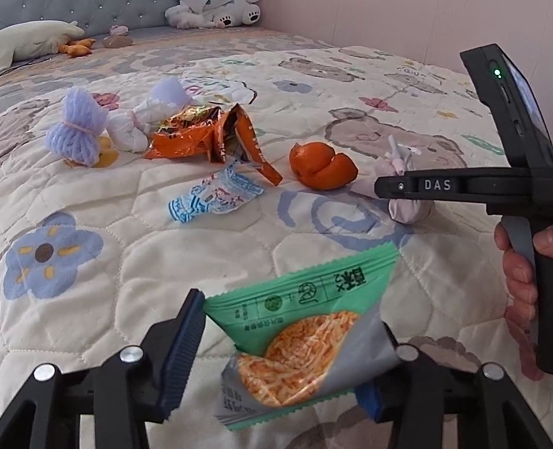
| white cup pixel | Not found. |
| quilted cartoon-print bed (x, y) | (108, 289) |
